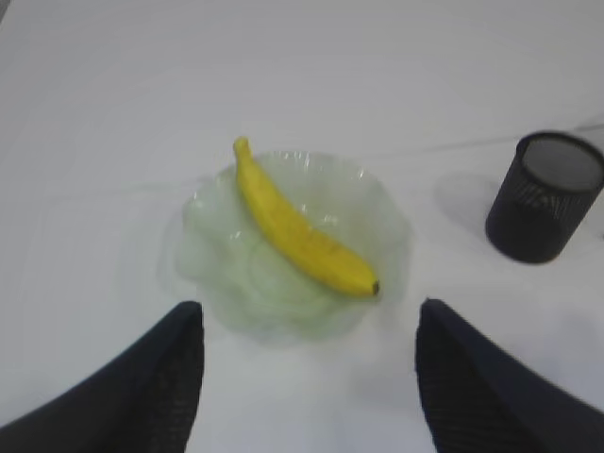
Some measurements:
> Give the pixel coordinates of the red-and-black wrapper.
I can't spot any red-and-black wrapper.
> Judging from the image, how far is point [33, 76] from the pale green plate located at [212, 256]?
Around 47.3 centimeters, point to point.
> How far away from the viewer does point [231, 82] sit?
Approximately 69.4 centimeters.
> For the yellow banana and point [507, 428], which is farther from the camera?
The yellow banana sits farther back.
